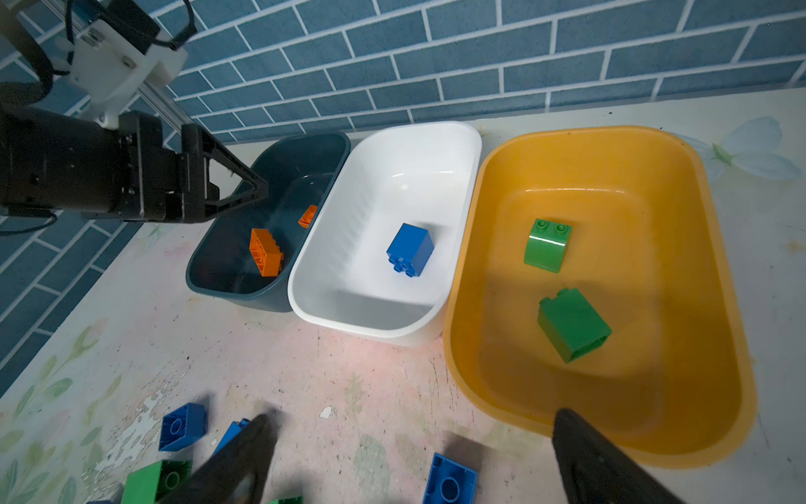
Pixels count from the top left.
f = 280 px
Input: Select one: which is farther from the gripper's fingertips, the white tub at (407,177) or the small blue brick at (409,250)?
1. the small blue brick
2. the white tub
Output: 2. the white tub
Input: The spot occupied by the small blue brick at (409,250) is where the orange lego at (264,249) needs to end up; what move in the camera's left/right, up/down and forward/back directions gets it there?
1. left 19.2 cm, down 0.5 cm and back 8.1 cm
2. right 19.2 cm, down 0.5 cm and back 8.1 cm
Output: 2. right 19.2 cm, down 0.5 cm and back 8.1 cm
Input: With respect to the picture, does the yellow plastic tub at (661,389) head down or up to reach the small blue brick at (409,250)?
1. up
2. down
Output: 1. up
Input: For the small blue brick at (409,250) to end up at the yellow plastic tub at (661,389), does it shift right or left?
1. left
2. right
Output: 2. right
